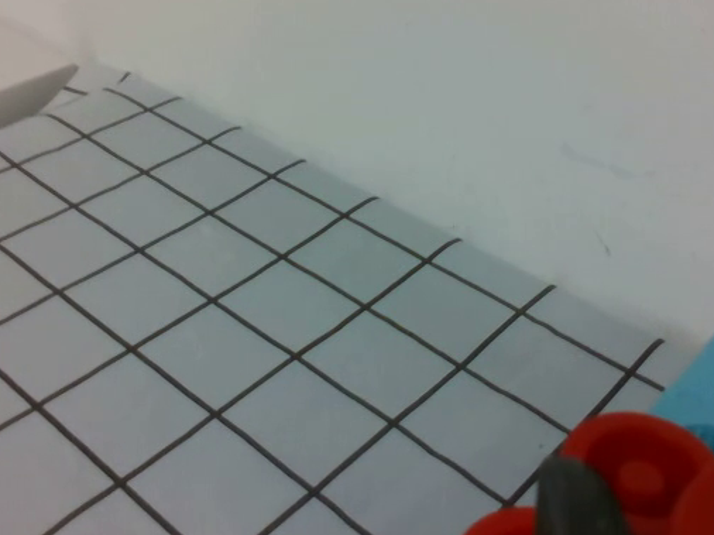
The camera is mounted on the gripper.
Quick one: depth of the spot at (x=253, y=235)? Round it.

15 inches

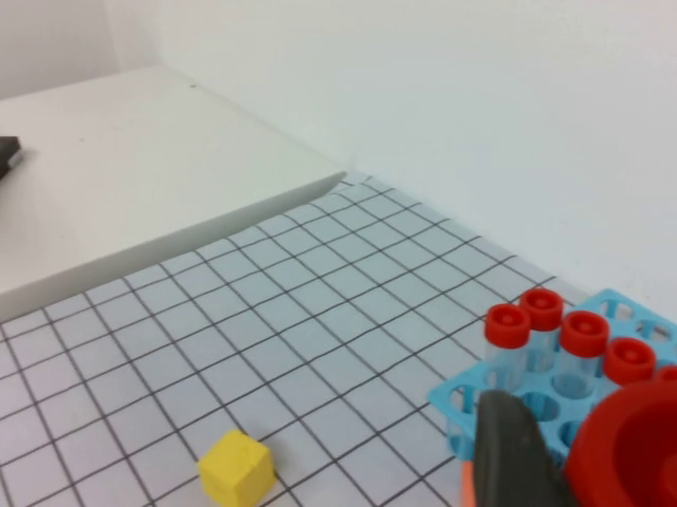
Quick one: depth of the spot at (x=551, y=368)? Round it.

16 inches

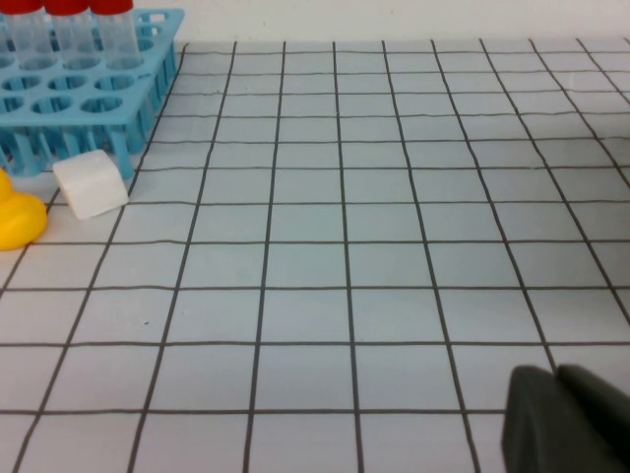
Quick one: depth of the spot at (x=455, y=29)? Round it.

22 inches

